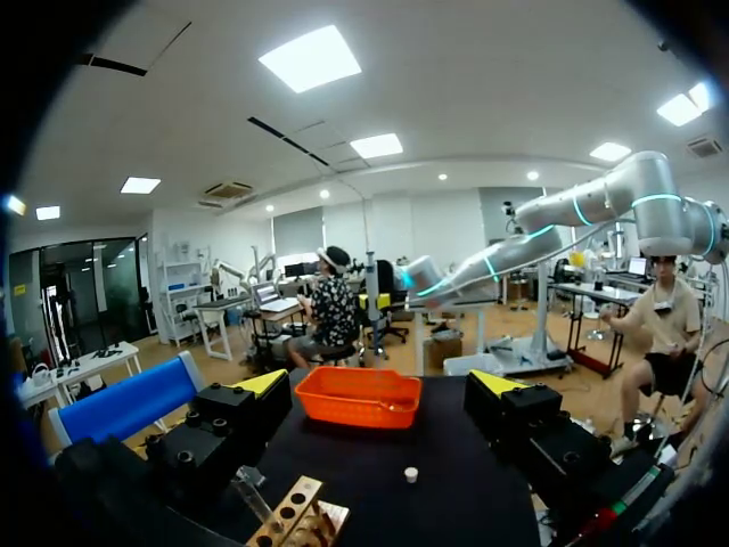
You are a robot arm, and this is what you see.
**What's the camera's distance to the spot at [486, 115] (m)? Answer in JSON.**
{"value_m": 1.975}

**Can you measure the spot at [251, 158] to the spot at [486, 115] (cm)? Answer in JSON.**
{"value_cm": 293.6}

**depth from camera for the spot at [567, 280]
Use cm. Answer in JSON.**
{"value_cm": 312.9}

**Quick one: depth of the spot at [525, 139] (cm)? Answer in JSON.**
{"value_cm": 237.4}

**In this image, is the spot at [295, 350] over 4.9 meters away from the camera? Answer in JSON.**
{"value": false}

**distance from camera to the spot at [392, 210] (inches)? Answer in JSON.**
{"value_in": 203.0}

